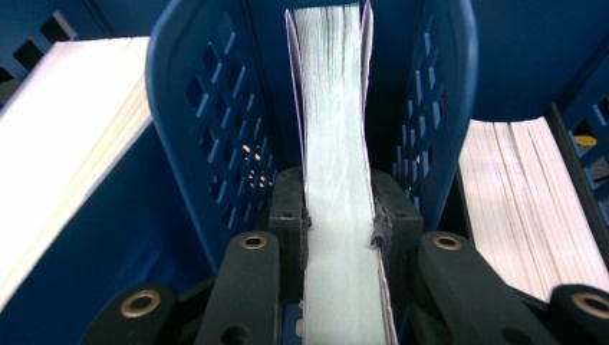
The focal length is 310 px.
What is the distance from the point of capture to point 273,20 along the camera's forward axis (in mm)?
150

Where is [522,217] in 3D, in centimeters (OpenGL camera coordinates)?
(8.0, -1.7, -11.3)

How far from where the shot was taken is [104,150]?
10.3 cm

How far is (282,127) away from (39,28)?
128mm

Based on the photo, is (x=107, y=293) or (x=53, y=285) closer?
(x=53, y=285)

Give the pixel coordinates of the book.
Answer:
(335, 144)

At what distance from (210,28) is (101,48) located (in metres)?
0.057

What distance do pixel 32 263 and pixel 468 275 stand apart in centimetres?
10.7

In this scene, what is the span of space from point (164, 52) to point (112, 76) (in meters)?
0.048

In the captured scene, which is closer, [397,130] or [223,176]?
[223,176]

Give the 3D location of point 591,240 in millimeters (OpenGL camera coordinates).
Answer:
(97, -23, -105)

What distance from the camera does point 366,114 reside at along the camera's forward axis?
0.192 meters

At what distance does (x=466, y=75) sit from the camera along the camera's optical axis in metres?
0.072

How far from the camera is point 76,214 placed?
0.092 meters

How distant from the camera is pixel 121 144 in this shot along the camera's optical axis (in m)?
0.103

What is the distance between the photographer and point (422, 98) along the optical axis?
0.403 feet

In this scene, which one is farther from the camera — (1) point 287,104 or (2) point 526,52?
(1) point 287,104

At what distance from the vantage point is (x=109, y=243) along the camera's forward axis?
0.357 ft
